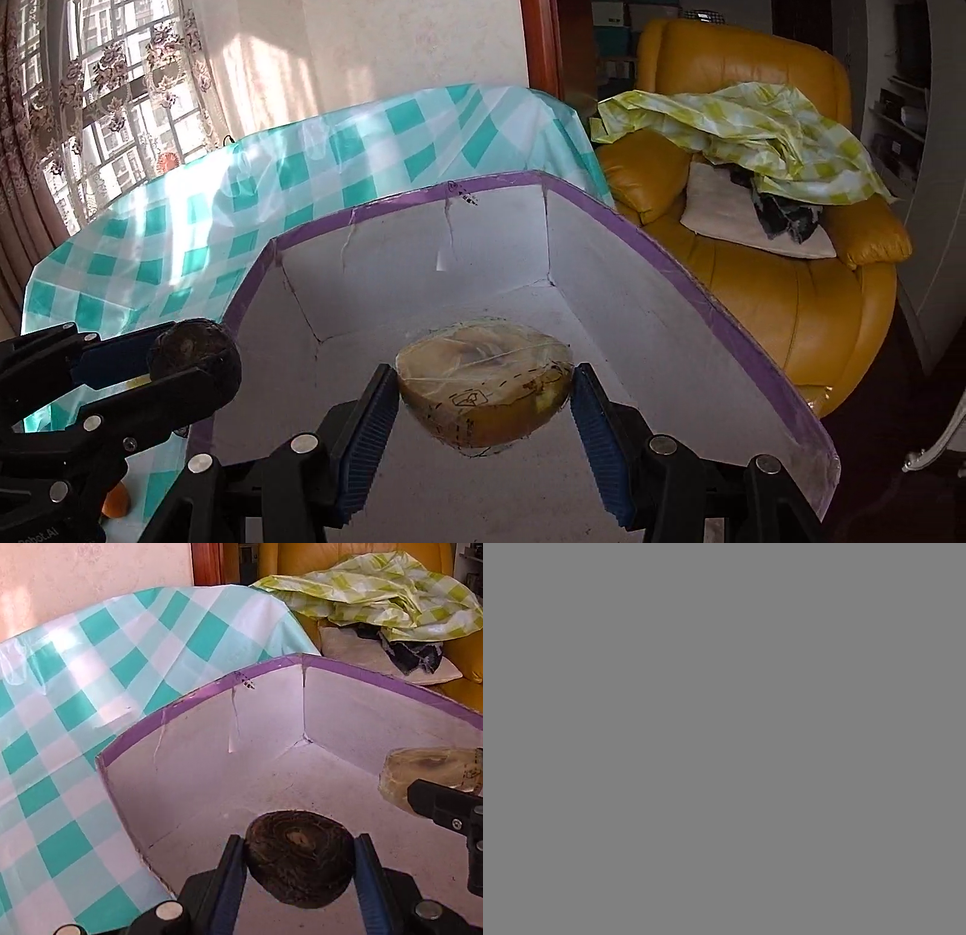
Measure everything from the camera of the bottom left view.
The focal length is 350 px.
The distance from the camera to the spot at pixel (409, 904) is 73 mm.
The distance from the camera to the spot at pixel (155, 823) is 311 mm.
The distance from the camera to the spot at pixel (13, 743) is 473 mm.
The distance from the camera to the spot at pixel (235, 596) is 436 mm.
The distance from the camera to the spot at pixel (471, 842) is 105 mm.
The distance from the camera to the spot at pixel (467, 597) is 985 mm.
